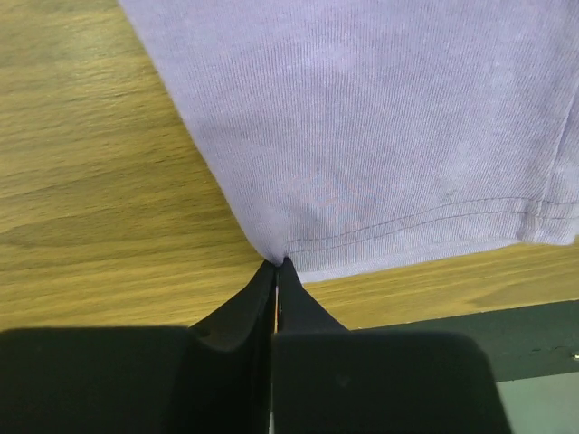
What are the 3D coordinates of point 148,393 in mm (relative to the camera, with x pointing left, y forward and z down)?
(12, 30, 15)

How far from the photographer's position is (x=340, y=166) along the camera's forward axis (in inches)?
4.42

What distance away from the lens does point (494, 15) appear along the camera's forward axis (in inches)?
3.32

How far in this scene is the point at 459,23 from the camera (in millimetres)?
84

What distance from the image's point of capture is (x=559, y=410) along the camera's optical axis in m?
0.386

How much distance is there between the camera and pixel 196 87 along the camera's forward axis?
3.54 inches

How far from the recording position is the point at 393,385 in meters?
0.031

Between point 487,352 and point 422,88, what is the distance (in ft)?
0.729

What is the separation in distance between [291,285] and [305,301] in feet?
0.048

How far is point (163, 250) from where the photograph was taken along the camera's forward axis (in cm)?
14.0

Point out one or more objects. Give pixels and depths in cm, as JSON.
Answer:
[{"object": "cloth", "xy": [380, 136], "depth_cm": 10.5}]

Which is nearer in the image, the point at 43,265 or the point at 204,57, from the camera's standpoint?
the point at 204,57

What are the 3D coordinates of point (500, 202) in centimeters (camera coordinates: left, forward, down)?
(-7.7, 13.0, -0.7)

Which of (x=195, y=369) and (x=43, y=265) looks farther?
(x=43, y=265)

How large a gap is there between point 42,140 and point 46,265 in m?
0.063

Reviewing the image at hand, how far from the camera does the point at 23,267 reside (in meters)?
0.140

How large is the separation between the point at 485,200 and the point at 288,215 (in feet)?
0.238

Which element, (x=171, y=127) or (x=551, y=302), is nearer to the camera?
(x=171, y=127)
